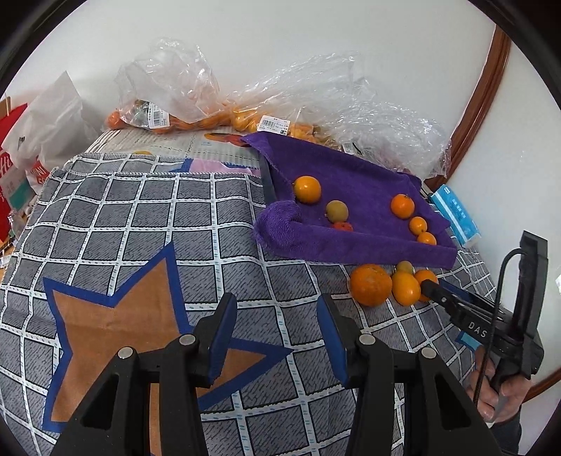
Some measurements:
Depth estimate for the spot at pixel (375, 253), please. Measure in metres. 0.213 metres
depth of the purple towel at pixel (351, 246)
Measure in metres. 0.198 metres
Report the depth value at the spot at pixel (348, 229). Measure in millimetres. 216 millimetres
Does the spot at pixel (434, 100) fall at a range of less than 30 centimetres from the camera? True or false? false
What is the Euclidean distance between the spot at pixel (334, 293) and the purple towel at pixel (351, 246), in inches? 1.9 inches
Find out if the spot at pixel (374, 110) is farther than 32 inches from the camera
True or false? false
